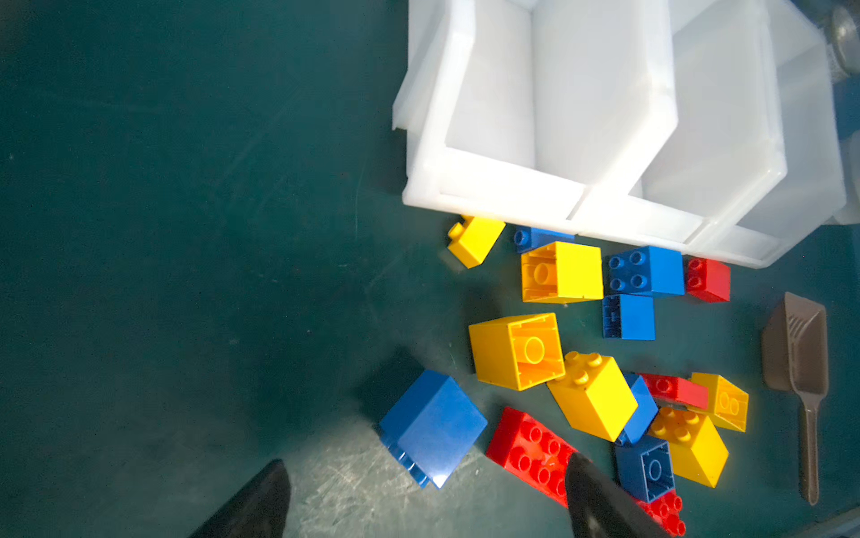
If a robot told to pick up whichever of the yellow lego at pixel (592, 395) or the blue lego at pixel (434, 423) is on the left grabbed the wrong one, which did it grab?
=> the yellow lego
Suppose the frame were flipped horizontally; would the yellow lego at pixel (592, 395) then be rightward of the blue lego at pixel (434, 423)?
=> no
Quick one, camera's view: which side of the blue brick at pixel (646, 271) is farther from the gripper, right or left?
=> right
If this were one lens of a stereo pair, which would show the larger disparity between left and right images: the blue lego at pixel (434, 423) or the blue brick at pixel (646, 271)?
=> the blue lego
